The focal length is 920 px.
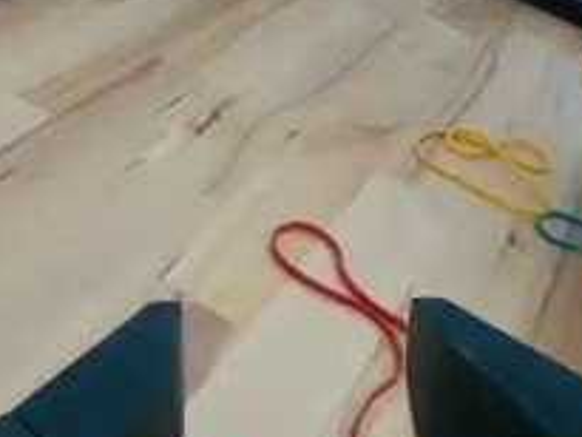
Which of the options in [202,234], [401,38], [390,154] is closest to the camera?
[202,234]

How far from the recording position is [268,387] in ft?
1.077

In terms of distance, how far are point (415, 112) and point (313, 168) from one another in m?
0.104

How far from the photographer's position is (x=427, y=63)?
0.579m

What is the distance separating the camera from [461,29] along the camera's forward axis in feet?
2.102

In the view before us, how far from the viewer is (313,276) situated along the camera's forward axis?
0.384 metres

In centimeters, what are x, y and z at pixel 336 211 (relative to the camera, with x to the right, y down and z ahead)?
(2.0, -0.4, 42.6)

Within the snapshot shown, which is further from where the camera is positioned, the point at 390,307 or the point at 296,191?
the point at 296,191

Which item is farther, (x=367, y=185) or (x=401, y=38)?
(x=401, y=38)

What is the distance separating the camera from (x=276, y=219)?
16.00 inches

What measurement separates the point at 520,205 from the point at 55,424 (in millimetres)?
428

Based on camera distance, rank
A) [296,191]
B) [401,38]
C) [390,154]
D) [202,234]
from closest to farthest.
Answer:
[202,234]
[296,191]
[390,154]
[401,38]

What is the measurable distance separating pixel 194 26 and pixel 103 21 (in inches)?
2.18

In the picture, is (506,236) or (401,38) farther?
(401,38)

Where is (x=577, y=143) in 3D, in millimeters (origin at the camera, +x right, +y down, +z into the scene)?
(168, -45, 555)

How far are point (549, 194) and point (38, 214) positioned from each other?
0.274 m

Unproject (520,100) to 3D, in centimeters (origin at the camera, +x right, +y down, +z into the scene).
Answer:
(14.0, -7.3, 57.7)

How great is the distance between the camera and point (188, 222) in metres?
0.386

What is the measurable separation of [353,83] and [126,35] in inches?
5.18

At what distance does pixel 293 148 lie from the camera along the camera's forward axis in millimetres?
457

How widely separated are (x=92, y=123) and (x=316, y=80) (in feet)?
0.487

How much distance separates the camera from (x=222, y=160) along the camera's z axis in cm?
42.9

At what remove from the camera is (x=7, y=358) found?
0.988ft
